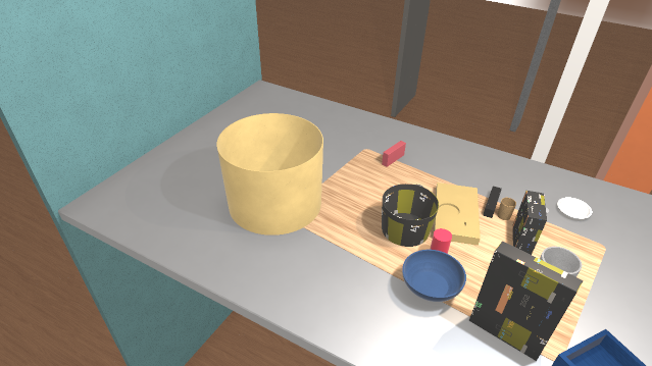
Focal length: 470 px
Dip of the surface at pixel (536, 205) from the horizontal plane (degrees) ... 0 degrees
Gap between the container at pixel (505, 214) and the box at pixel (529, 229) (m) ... 0.017 m
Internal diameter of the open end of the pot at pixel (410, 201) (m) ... 0.111 m
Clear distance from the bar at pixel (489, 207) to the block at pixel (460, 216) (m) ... 0.013 m
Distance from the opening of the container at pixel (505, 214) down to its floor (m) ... 0.036 m
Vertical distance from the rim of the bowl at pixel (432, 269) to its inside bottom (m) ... 0.035 m
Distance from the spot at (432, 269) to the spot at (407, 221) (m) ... 0.103 m
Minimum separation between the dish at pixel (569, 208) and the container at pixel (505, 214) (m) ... 0.110 m
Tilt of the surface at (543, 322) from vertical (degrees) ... 0 degrees
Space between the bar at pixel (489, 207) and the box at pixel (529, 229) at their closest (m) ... 0.044 m
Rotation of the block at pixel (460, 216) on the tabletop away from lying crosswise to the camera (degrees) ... 78 degrees
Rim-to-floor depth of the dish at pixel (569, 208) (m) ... 0.009 m
